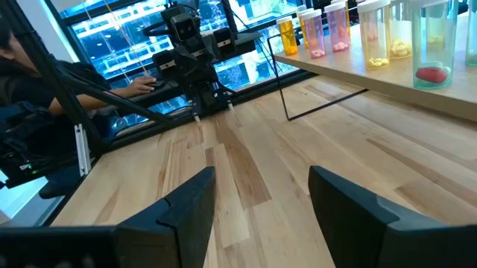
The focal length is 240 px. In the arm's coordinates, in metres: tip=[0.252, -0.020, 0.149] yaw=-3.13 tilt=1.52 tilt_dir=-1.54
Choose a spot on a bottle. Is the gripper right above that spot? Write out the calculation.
Bottle: pixel (371, 22)
Where the gripper would land: below the picture
Offset right in the picture ≈ 0.124 m
Offset up in the picture ≈ 0.155 m
Picture right, in the arm's axes = (cos(yaw), sin(yaw)) = (cos(-3.13), sin(-3.13)) = (-1.000, -0.012)
Picture up, in the arm's axes = (-sin(yaw), cos(yaw)) = (0.012, -1.000)
Move = offset right · picture right + offset up · picture up = 0.124 · (-1.000, -0.012) + 0.155 · (0.012, -1.000) = (-0.122, -0.156) m
New position = tip + move = (0.252, -0.020) + (-0.122, -0.156) = (0.130, -0.176) m
Distance to move = √((-0.122)² + (-0.156)²) = 0.198 m
Lined up (within 0.02 m)? 0.198 ≥ 0.02, so no
